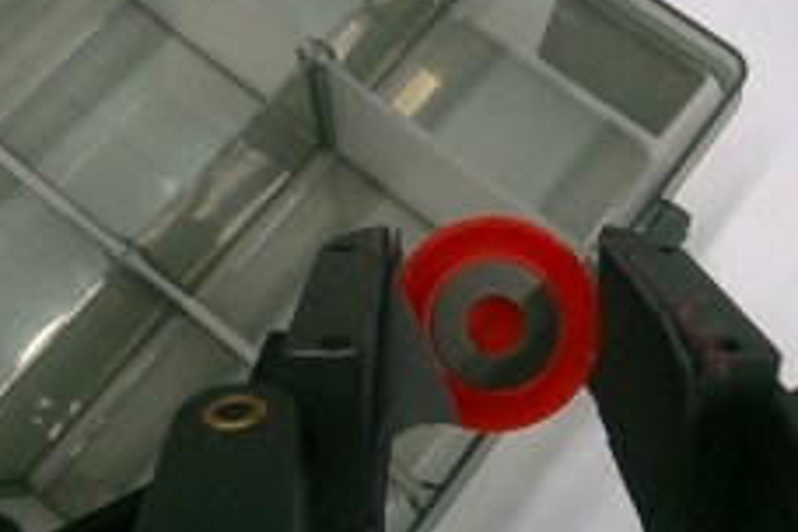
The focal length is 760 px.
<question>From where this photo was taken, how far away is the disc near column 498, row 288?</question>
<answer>approximately 0.088 metres</answer>
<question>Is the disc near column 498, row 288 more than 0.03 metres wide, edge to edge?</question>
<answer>no</answer>
